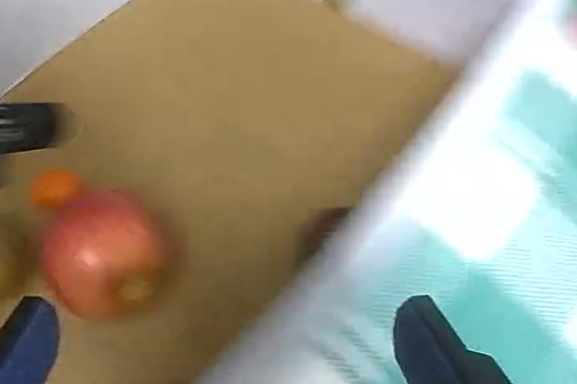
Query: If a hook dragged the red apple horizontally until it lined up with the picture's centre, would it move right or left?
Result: right
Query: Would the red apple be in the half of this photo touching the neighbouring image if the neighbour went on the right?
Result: no
